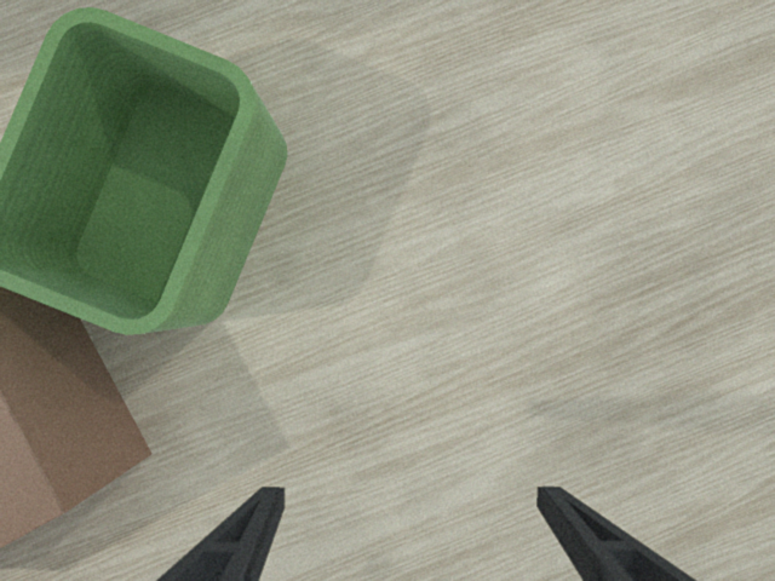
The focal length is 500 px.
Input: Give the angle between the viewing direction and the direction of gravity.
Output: 1°
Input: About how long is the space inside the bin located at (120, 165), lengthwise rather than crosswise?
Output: 84 mm
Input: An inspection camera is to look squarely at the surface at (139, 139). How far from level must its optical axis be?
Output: 90°
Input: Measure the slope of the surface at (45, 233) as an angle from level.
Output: 90°
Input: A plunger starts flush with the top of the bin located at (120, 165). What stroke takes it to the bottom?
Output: 51 mm
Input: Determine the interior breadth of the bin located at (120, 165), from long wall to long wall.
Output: 61 mm
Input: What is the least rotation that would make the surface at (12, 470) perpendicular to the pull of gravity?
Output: 0°
